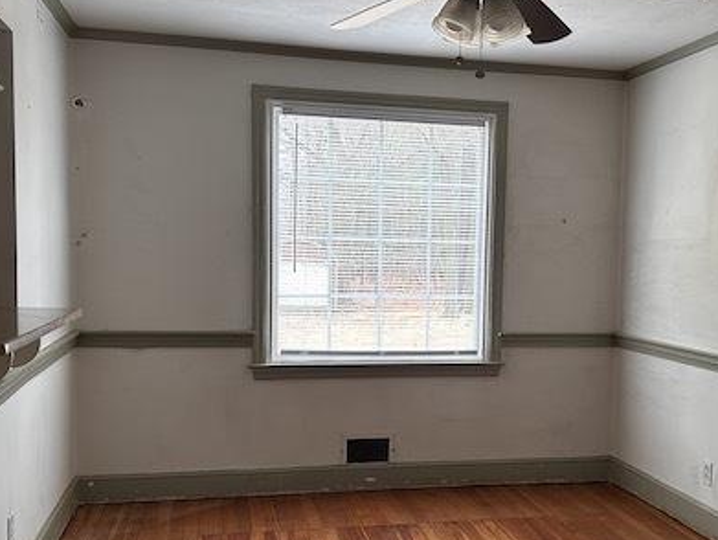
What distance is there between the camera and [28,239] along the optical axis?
330cm

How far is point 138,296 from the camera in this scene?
14.7 ft

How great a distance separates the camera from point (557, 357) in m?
4.85

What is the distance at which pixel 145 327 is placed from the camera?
4482mm

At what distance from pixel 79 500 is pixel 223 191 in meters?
1.77

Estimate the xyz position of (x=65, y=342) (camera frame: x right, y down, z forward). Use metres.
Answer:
(-1.38, 0.35, 4.07)

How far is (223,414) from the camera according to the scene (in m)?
4.55

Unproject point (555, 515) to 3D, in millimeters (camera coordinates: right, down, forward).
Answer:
(1022, 1276, 4219)

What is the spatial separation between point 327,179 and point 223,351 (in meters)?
1.09

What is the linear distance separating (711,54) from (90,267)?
10.7 ft

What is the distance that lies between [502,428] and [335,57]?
2281 millimetres

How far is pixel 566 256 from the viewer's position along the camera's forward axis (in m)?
4.84

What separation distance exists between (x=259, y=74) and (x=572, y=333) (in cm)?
228

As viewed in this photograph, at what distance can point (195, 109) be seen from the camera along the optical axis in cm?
450

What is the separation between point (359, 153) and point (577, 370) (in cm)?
180

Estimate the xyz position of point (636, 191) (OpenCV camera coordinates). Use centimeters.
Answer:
(158, -45, 469)

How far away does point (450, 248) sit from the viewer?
4770 millimetres

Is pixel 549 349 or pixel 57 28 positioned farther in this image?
pixel 549 349

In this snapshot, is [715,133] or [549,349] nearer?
[715,133]

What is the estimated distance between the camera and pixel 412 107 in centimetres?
467
